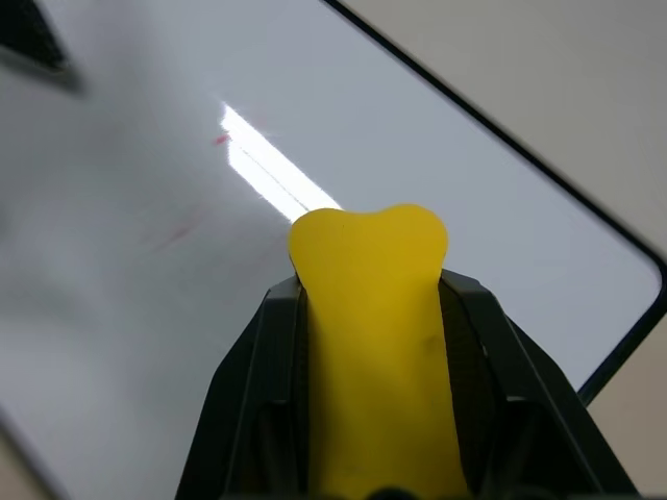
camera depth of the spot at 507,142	5.3 inches
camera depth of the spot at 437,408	3.3 inches
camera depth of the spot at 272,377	2.5 inches
